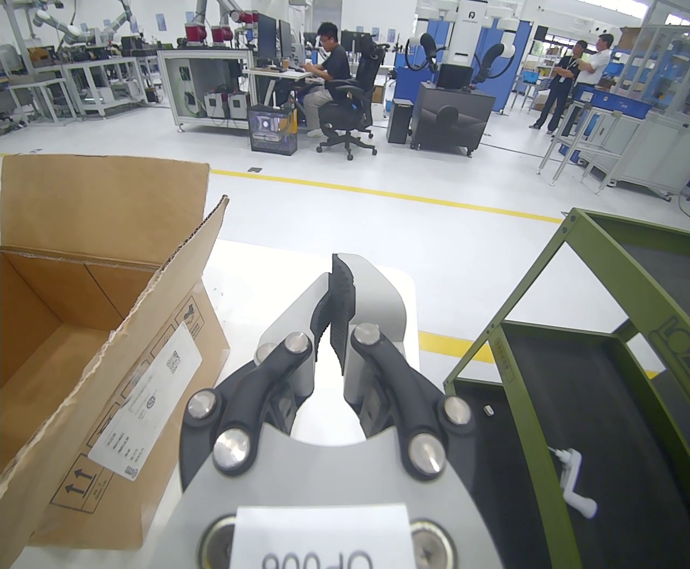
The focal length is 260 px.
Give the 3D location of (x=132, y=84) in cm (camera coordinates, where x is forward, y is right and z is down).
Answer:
(399.3, -332.7, -317.1)

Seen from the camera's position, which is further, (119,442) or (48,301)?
(48,301)

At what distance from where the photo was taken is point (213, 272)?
0.518 metres

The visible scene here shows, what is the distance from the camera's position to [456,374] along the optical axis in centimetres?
82.7

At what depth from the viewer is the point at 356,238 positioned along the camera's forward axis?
169.4 centimetres

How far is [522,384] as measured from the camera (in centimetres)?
52.5

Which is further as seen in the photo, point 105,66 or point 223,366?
point 105,66

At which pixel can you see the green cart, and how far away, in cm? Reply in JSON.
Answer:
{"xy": [565, 350], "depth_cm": 62.8}

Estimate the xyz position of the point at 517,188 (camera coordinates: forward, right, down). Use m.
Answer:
(2.475, 1.811, -0.880)

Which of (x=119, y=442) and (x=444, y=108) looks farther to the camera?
(x=444, y=108)

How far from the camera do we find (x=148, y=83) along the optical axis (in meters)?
4.306

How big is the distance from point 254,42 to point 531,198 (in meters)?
3.426

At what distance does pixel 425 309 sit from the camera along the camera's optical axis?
1282 millimetres

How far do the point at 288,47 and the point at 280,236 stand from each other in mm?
2685

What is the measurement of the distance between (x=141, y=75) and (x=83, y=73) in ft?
2.790

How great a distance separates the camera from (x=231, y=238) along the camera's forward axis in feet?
5.327

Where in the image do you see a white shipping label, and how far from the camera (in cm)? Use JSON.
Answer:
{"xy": [145, 398], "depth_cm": 22.4}

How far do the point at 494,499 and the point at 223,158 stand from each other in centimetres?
304.2

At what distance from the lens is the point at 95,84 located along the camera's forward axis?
344.2 centimetres
